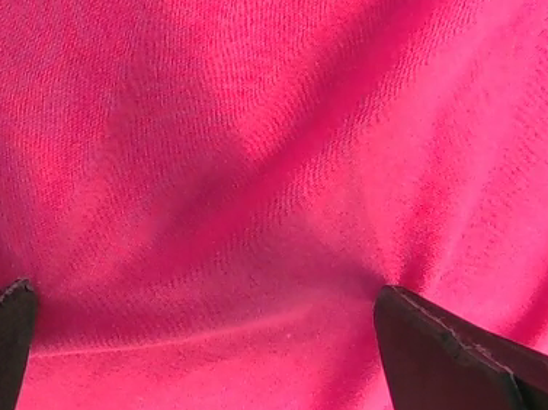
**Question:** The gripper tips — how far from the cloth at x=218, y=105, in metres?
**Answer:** 0.049

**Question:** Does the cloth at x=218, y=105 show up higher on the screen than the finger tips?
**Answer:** yes

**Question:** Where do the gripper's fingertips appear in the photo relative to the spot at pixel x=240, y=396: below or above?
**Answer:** above

